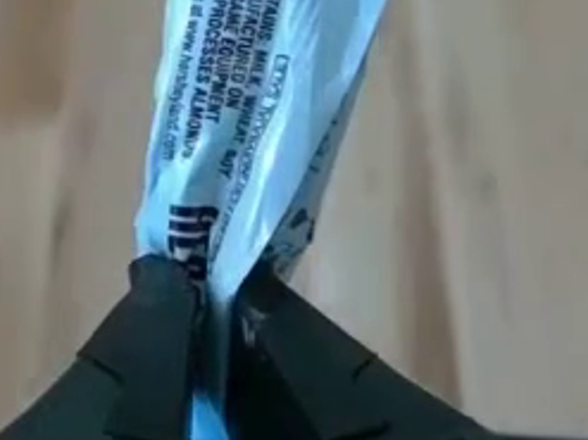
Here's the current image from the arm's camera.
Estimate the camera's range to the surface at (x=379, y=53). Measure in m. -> 0.294m
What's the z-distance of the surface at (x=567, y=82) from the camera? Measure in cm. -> 29.4cm
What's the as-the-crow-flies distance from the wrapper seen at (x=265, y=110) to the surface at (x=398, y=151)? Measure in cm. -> 18.4cm
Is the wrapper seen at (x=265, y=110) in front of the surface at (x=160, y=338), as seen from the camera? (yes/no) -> no
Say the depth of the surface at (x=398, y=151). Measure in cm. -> 28.0cm
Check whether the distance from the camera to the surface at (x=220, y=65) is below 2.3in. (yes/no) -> no
